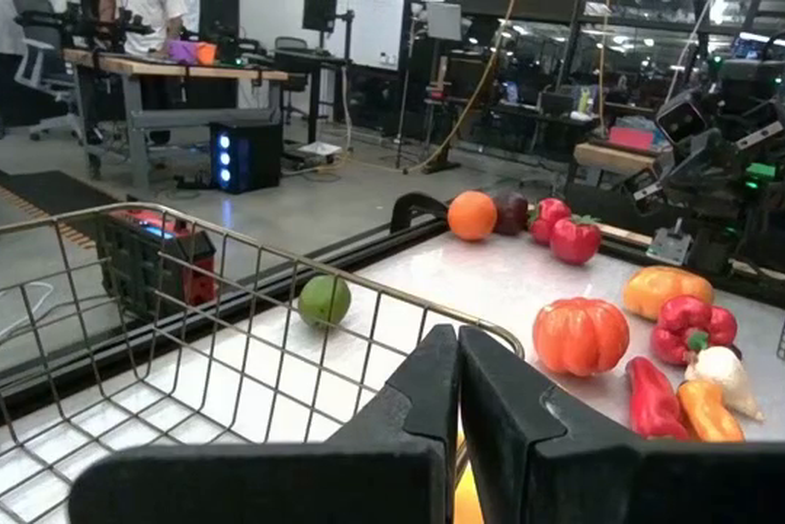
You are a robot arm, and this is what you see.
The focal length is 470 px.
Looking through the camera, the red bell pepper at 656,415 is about 32.9 cm away.
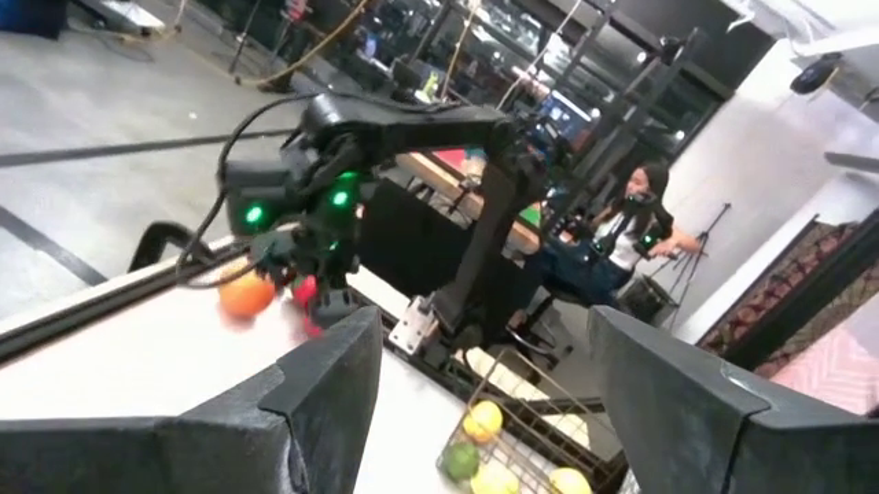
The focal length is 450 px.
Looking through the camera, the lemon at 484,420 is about 63.3 cm away.
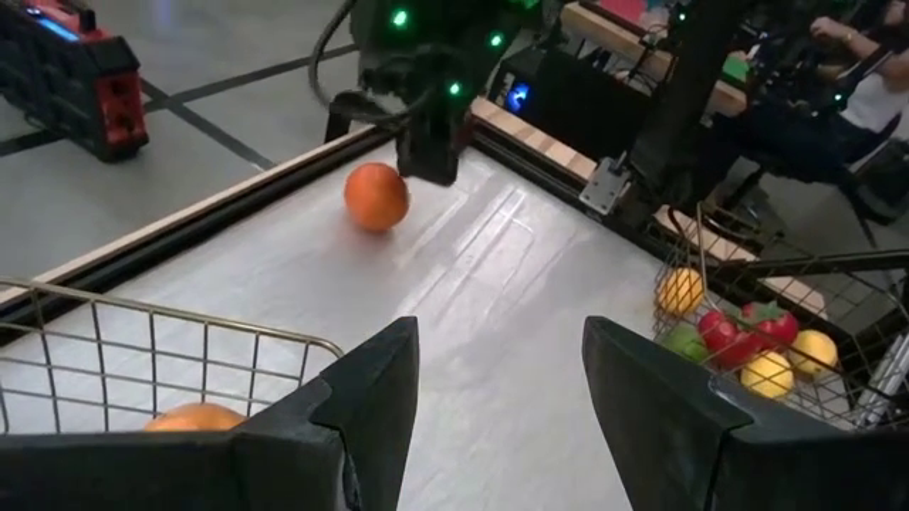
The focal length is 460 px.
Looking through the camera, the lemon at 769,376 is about 51.4 cm away.
